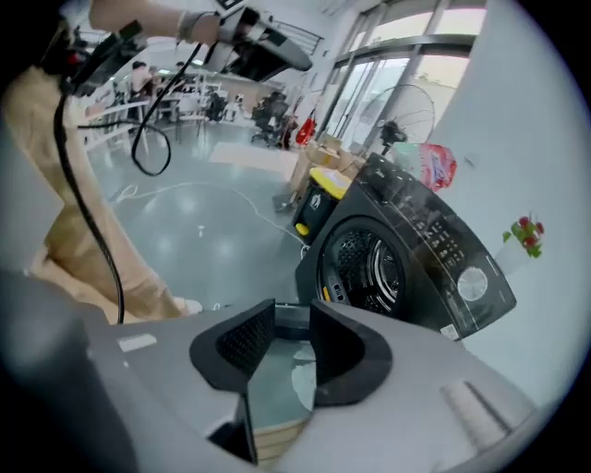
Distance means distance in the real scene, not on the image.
<question>What is the direct line distance between point (416, 211) and point (247, 278)? Answer in a sentence.</question>
<answer>Going straight from point (416, 211) to point (247, 278) covers 0.86 m.</answer>
<question>Say which is more distant from the camera: point (168, 200) or point (416, 211). Answer in a sentence.</question>
<answer>Of point (168, 200) and point (416, 211), the one farther from the camera is point (168, 200).</answer>
<question>Estimate the distance between the camera and point (321, 111). Answer in a sentence.</question>
<answer>In camera coordinates, point (321, 111) has a depth of 2.37 m.</answer>
<question>From the camera, how far is point (247, 278)? Answer in a sentence.</question>
<answer>Point (247, 278) appears at a camera distance of 0.82 m.</answer>
<question>Distance of point (319, 135) from the lens? Answer in a sentence.</question>
<answer>The picture puts point (319, 135) at a depth of 2.61 m.</answer>
<question>farther from camera: point (271, 163) or point (325, 160)? Answer in a sentence.</question>
<answer>Of point (271, 163) and point (325, 160), the one sitting further away is point (271, 163).</answer>
